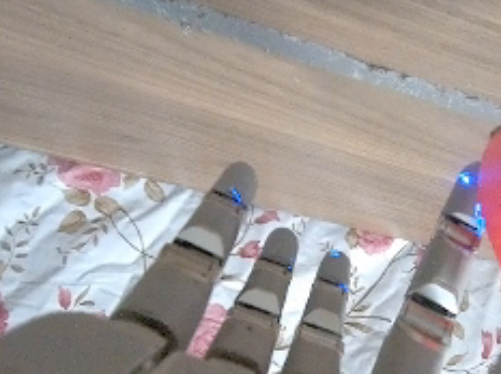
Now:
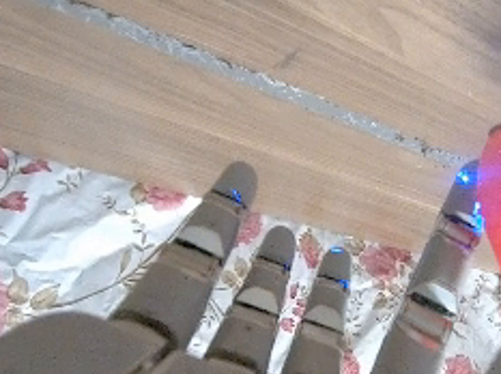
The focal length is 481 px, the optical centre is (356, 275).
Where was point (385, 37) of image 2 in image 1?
out of view
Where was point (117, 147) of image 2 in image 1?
[346, 196]
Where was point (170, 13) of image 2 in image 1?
[468, 66]
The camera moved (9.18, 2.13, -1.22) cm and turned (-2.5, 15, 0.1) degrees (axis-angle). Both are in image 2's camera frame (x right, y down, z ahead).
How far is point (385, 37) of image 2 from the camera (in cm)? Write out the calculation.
Match in image 1: out of view, so can't triangulate
Estimated depth ≈ 26.3 cm
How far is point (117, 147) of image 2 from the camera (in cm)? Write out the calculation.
Match in image 1: (346, 196)
Lens distortion: small, but non-square pixels can throw off triangulation
Estimated depth ≈ 43.2 cm
